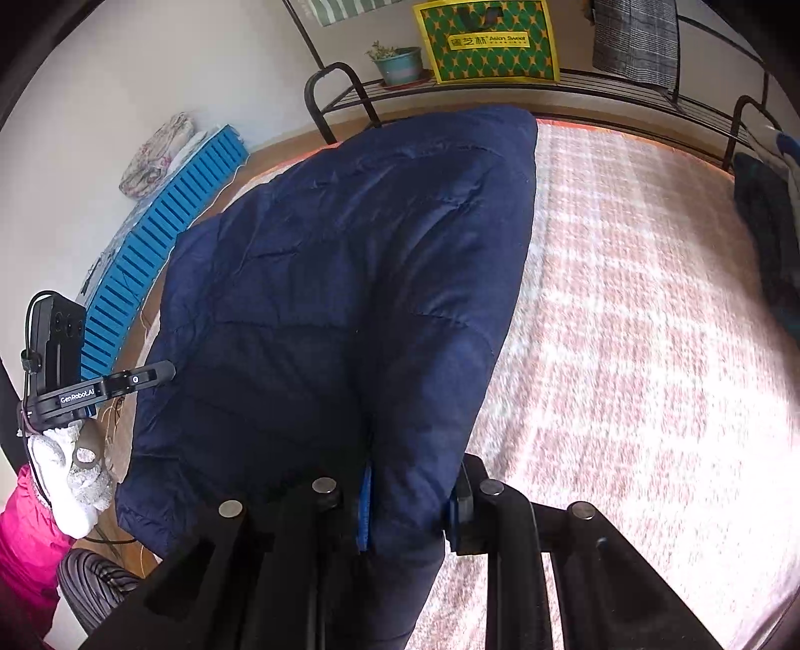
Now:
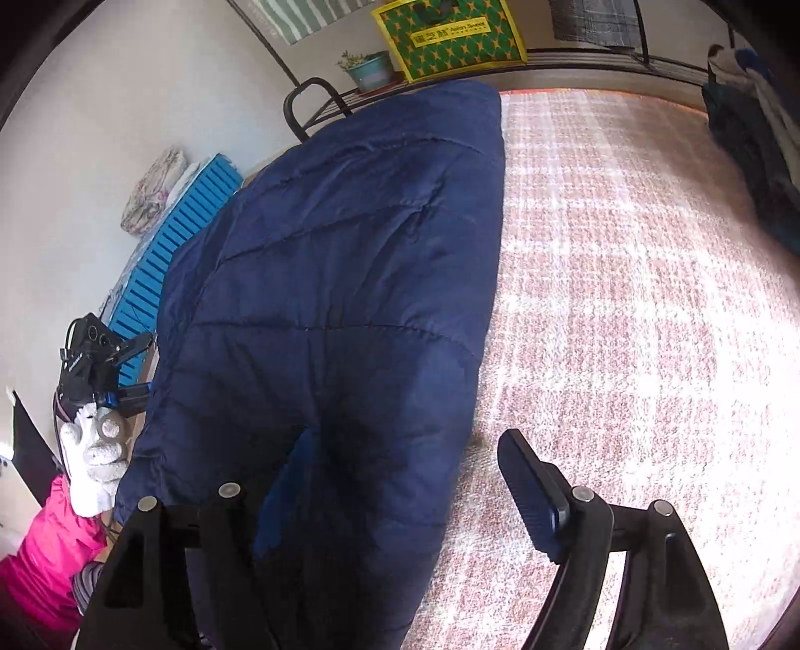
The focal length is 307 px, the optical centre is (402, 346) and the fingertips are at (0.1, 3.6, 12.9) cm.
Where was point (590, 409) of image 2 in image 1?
[605, 453]
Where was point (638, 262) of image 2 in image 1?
[658, 328]
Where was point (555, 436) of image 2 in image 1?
[575, 473]
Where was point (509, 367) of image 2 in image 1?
[544, 411]
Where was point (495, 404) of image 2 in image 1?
[530, 443]
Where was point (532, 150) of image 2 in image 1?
[574, 196]
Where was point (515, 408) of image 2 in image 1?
[546, 447]
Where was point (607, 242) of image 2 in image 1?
[635, 306]
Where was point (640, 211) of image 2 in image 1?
[665, 278]
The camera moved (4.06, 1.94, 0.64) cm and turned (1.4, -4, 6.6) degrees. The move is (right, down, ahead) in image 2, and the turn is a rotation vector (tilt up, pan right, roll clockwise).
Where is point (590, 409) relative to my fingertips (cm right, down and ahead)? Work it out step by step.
Same point in image 1: (605, 453)
Lens distortion: too large to triangulate
Depth ≈ 11.3 cm
Right of the camera ≈ 8.1 cm
Down from the camera ≈ 2.8 cm
From the fingertips = (right, down, depth) - fingertips = (8.1, 2.8, 11.3) - (0.1, 3.6, 12.9) = (8.0, -0.8, -1.6) cm
Would closing now pinch that exact spot? no
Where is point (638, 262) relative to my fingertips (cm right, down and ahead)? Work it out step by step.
Same point in image 1: (658, 328)
Lens distortion: too large to triangulate
Depth ≈ 12.8 cm
Right of the camera ≈ 13.0 cm
Down from the camera ≈ -4.6 cm
From the fingertips = (right, down, depth) - fingertips = (13.0, -4.6, 12.8) - (0.1, 3.6, 12.9) = (12.9, -8.2, -0.1) cm
Would closing now pinch that exact spot? no
